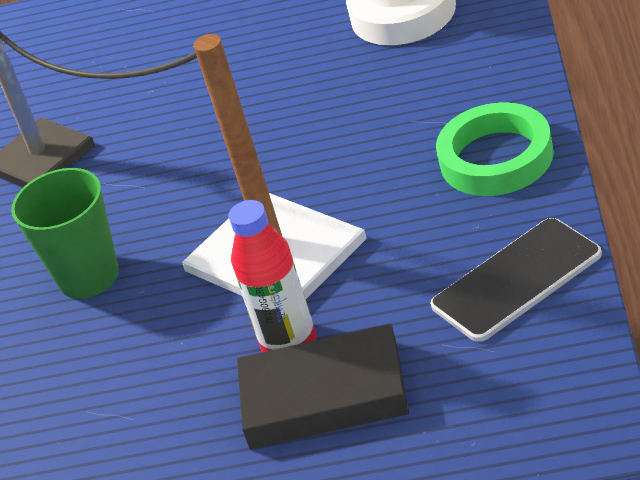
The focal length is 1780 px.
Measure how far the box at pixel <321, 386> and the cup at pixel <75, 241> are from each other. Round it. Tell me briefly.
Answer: I get 1 ft.
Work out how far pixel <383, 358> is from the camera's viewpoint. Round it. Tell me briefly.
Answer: Around 5 ft.
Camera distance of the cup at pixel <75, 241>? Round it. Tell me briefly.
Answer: Its depth is about 5 ft.
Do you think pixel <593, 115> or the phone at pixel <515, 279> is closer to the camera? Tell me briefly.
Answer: The phone at pixel <515, 279>, I think.
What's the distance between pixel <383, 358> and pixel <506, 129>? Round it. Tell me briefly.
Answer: Roughly 1 ft in a straight line.
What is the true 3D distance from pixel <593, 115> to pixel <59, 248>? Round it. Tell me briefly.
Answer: I'd say 4 ft.
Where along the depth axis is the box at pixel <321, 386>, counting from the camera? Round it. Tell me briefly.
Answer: 5 ft from the camera.
